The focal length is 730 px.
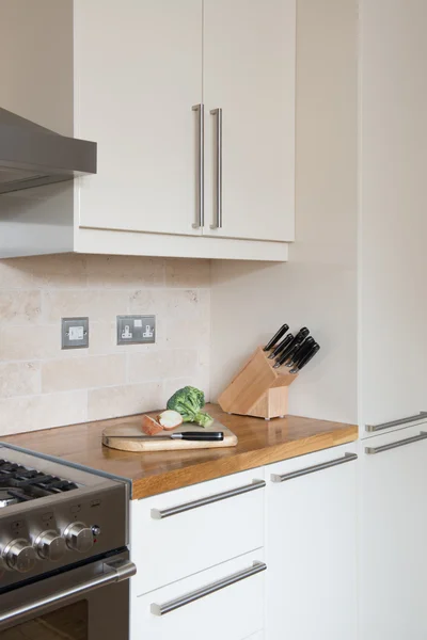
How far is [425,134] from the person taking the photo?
2.38 m

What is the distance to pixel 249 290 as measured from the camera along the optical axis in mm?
2414

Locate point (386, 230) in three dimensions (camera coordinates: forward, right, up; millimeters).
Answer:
(2236, 533, 274)

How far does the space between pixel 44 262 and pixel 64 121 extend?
48 cm

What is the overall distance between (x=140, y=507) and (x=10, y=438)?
0.57m

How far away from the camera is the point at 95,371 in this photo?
2189mm

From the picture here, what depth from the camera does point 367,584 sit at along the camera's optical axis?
2219mm

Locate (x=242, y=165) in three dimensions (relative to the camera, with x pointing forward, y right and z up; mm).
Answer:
(2104, 85, 446)

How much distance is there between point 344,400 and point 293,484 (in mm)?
361

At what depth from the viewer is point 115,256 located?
2234 millimetres

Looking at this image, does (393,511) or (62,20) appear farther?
(393,511)

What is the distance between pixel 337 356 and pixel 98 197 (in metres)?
0.88

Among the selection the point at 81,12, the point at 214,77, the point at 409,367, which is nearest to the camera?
the point at 81,12

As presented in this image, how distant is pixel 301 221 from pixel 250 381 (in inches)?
20.6

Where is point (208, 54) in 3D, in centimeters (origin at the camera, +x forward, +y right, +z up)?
(199, -1, 72)

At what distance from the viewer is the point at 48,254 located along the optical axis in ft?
6.24

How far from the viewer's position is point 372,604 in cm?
224

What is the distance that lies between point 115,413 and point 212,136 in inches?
34.7

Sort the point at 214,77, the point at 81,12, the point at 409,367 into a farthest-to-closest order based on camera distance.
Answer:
the point at 409,367
the point at 214,77
the point at 81,12

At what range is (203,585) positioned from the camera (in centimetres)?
167

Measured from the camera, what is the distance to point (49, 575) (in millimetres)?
1363

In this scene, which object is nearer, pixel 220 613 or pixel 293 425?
pixel 220 613
